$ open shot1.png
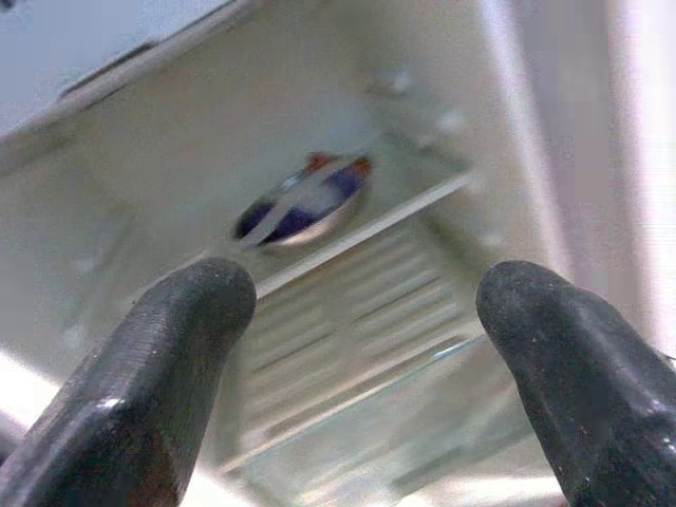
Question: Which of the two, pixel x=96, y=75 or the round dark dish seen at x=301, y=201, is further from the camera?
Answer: The round dark dish seen at x=301, y=201

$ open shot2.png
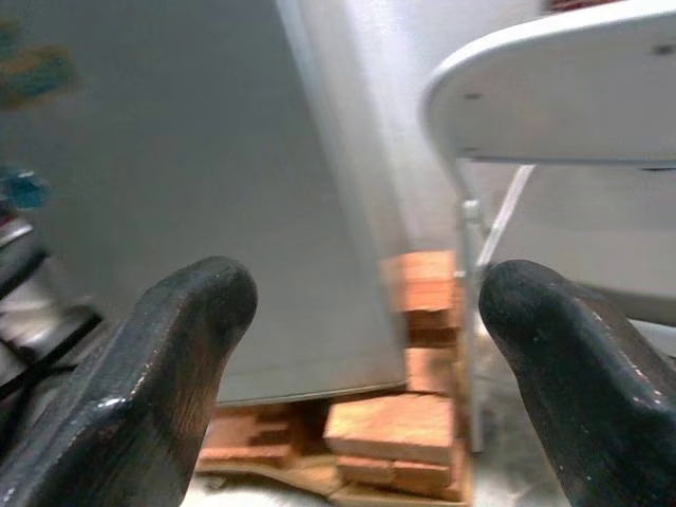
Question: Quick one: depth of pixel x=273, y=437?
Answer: Approximately 88.0 cm

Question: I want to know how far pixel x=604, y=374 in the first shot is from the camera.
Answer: Approximately 6.2 cm

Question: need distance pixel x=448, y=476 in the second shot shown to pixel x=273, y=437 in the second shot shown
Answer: Approximately 35.9 cm

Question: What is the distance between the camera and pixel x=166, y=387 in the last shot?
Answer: Approximately 6.3 cm

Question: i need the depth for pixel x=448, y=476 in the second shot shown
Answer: Approximately 72.3 cm

